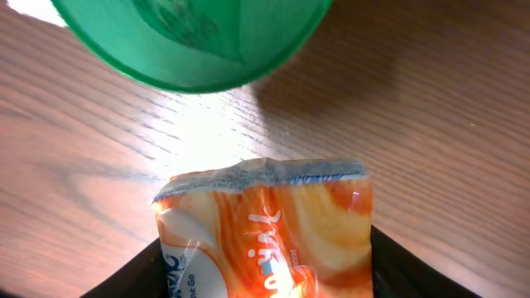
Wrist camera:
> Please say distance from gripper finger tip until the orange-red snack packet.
3.3 centimetres.
